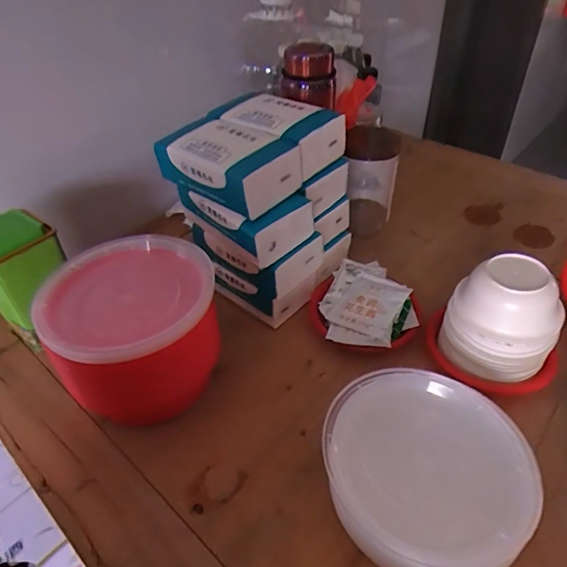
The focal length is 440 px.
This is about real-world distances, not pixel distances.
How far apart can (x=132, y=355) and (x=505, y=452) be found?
33.4cm

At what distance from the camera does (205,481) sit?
0.439 meters

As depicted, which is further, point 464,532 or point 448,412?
point 448,412

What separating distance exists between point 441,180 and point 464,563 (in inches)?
28.87

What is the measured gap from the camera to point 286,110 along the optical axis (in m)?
0.564

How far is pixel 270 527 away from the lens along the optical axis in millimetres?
400

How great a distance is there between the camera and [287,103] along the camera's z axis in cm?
57.6

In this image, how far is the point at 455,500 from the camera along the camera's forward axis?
36.0 cm

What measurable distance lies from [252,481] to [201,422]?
9.4 centimetres

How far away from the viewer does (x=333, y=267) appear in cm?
66.6

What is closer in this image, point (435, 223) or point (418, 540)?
point (418, 540)

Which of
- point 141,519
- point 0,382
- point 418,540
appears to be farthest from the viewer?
point 0,382

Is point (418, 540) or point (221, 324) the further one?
point (221, 324)

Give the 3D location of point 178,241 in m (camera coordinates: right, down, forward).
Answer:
(-0.121, -0.048, 0.510)

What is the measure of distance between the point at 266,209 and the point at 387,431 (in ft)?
0.881

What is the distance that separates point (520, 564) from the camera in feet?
1.204

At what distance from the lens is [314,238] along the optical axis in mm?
557

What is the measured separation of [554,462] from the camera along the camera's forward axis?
44.4cm

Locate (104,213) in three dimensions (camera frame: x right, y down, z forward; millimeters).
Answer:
(-309, -120, 763)

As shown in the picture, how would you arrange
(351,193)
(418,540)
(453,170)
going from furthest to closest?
(453,170), (351,193), (418,540)

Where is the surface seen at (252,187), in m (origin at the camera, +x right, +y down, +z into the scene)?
(-0.033, -0.101, 0.468)

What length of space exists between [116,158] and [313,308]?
0.390m

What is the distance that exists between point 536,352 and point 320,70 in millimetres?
454
